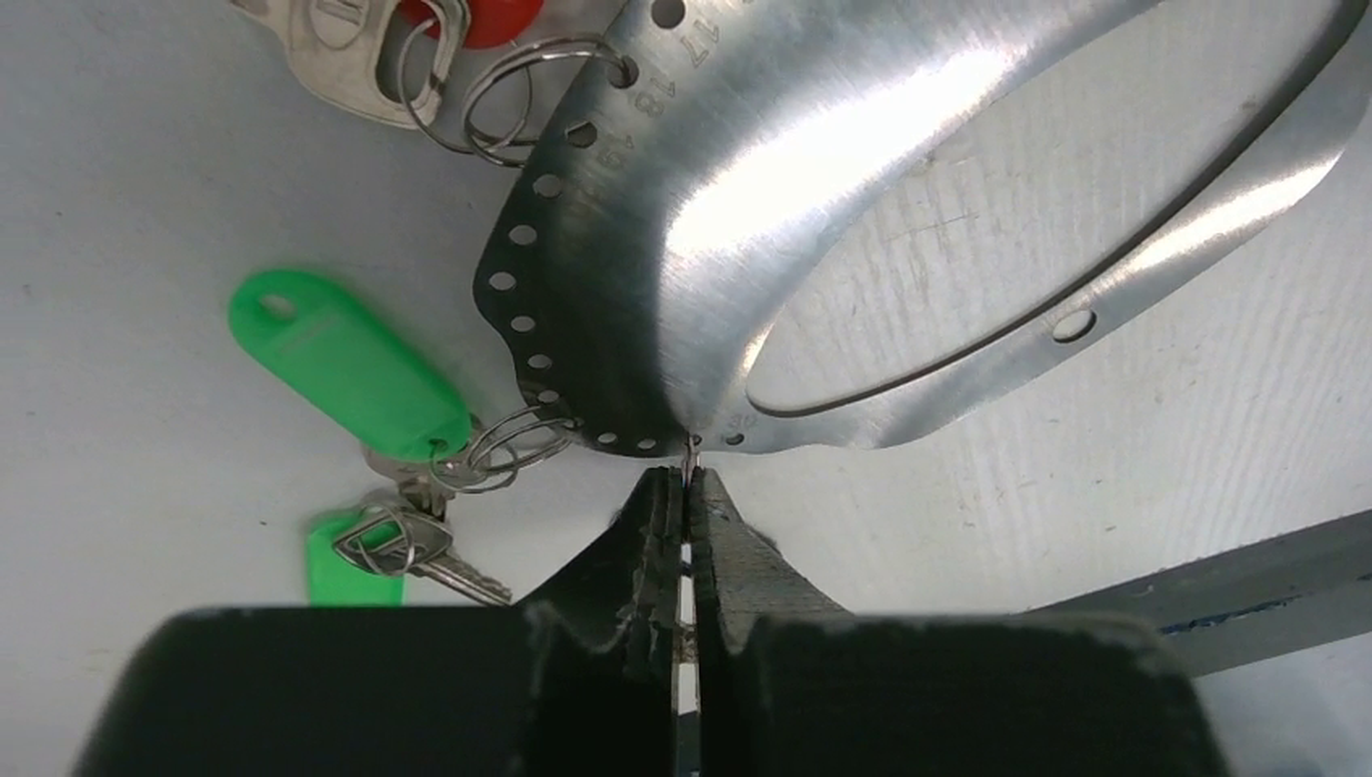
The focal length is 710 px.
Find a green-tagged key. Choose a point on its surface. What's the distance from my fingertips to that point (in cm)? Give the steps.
Where the fingertips would meet: at (688, 481), depth ≈ 14.9 cm
Green-tagged key: at (306, 331), depth ≈ 11.7 cm
Ahead = object depth − fingertip depth = 11.7 − 14.9 = -3.2 cm
Right of the fingertips ≈ -6.3 cm
Down from the fingertips ≈ -2.9 cm
Total distance = √(ahead² + right² + down²) = √((-3.2)² + (-6.3)² + (-2.9)²) = 7.6 cm
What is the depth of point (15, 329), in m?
0.112
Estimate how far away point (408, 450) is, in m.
0.138
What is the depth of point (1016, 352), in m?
0.150
